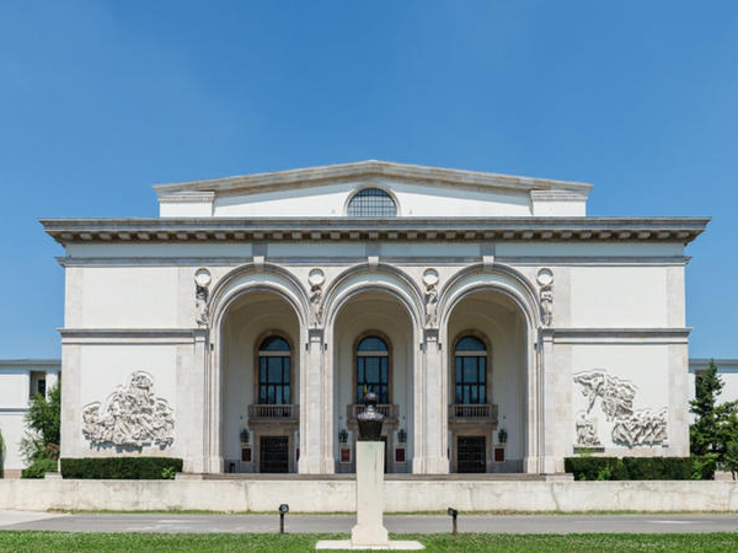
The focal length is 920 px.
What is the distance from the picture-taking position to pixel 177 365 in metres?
37.0

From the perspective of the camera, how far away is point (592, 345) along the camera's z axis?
1461 inches

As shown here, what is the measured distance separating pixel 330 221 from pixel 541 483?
14907 millimetres

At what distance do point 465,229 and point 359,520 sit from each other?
2120 cm

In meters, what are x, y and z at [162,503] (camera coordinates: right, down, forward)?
(-6.06, 6.67, 27.01)

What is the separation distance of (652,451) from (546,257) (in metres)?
8.77

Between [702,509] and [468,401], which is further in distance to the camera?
[468,401]

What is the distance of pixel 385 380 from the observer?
41.9m

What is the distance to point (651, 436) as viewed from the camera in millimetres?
36209

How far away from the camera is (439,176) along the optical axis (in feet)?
131

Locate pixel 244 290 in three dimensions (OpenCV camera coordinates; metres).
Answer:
(-5.12, 0.58, 37.67)

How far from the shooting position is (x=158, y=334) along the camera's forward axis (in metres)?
37.2

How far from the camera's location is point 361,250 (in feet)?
124

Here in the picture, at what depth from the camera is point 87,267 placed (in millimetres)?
37829

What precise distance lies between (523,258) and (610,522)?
15.8m

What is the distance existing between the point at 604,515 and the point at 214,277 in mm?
18701

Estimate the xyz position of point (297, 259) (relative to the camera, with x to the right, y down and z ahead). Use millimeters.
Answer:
(-2967, -685, 37842)

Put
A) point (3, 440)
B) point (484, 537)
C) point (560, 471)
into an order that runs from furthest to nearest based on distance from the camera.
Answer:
point (3, 440)
point (560, 471)
point (484, 537)

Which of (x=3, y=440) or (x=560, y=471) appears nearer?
(x=560, y=471)

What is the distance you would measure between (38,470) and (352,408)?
19.3m

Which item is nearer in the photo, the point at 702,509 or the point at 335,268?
the point at 702,509

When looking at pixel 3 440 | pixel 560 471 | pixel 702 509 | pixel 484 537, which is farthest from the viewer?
pixel 3 440

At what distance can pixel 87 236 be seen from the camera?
123 feet
